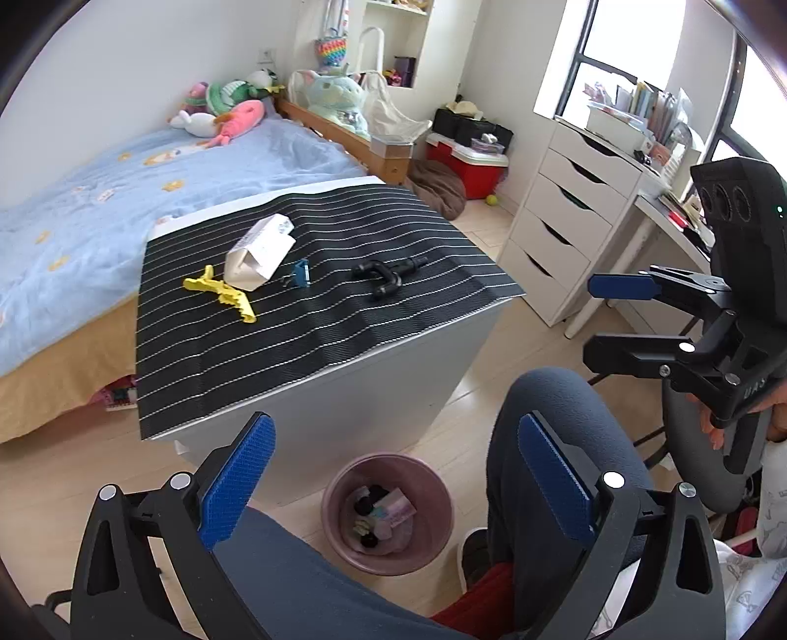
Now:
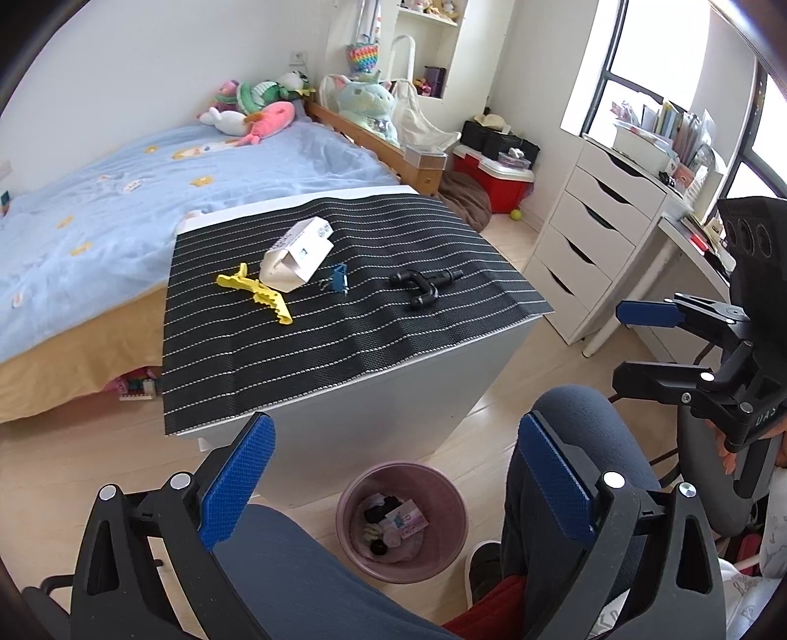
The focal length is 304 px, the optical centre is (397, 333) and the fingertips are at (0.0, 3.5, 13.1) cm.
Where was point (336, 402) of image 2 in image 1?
[303, 397]
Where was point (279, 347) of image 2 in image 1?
[244, 346]
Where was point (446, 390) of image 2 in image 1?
[418, 379]
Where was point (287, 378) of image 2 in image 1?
[252, 376]
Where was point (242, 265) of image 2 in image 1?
[207, 267]
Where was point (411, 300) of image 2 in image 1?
[374, 290]
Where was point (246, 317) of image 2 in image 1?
[212, 318]
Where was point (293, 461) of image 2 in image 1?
[279, 459]
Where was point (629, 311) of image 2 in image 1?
[601, 285]
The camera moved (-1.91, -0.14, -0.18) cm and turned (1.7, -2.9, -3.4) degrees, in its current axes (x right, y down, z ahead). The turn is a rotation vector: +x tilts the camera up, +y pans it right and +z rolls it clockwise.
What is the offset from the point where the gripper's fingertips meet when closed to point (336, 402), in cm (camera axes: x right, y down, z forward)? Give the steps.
Same point in image 1: (303, 397)
Lens distortion: too large to triangulate
Estimated depth ≈ 25.1 cm
Right of the camera ≈ -5.2 cm
Down from the camera ≈ 5.8 cm
Offset = (right, down, depth) - fingertips = (-5.2, 5.8, 25.1) - (0.0, 3.5, 13.1) = (-5.2, 2.3, 12.0) cm
Would the fingertips close on that exact spot? no
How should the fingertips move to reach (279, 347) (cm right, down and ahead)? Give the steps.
Same point in image 1: (244, 346)
Lens distortion: too large to triangulate
Estimated depth ≈ 24.4 cm
Right of the camera ≈ -10.0 cm
Down from the camera ≈ 1.2 cm
Offset = (right, down, depth) - fingertips = (-10.0, 1.2, 24.4) - (0.0, 3.5, 13.1) = (-10.0, -2.3, 11.3) cm
Would the fingertips close on that exact spot? no
